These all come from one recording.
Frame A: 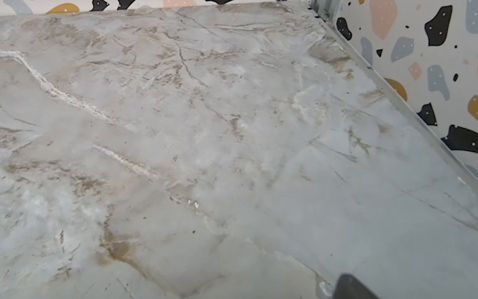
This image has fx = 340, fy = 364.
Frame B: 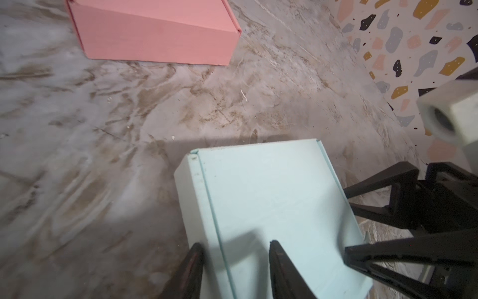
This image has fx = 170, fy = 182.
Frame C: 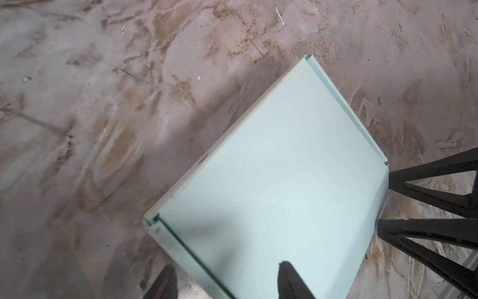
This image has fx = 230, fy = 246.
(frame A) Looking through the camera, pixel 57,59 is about 371 mm away.
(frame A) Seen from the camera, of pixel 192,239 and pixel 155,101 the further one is pixel 155,101.
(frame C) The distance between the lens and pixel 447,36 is 382 mm.
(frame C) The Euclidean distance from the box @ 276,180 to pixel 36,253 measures 133 mm.
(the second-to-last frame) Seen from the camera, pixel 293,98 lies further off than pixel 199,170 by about 168 mm.
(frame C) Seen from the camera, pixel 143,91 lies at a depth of 152 mm.
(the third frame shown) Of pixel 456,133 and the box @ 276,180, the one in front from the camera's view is the box @ 276,180.
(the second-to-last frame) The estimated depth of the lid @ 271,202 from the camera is 119 mm.
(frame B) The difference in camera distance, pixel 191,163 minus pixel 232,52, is -111 mm.
